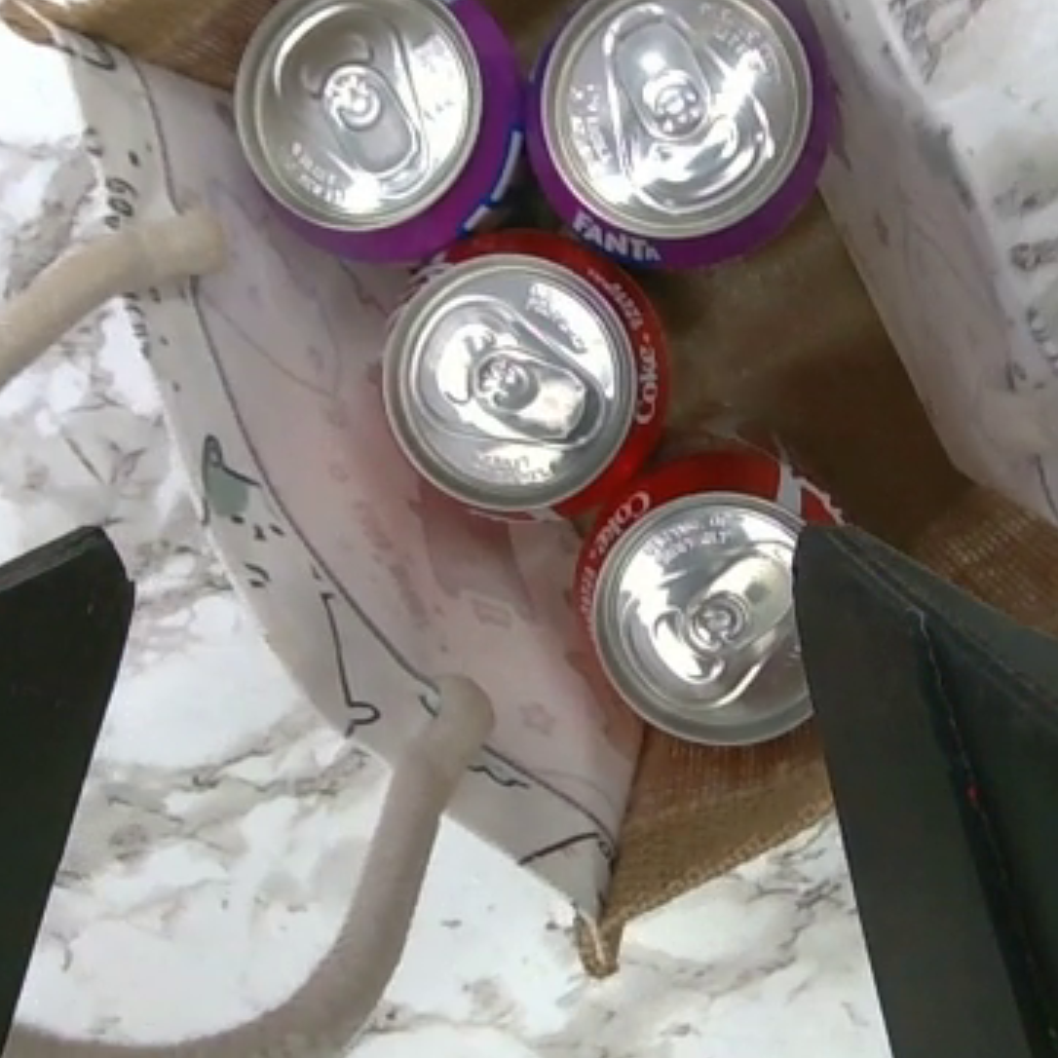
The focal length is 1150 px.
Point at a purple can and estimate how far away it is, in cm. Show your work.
Location: (679, 100)
Endpoints: (536, 112), (813, 112)
Size in the image = 813 − 536 = 277 px
Actual size ≈ 5.6 cm
Depth = focal length × actual size / size in the image = 1150 × 5.6 / 277 = 23.2 cm
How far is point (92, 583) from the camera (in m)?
0.14
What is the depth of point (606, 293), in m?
0.24
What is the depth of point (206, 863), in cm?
39.2
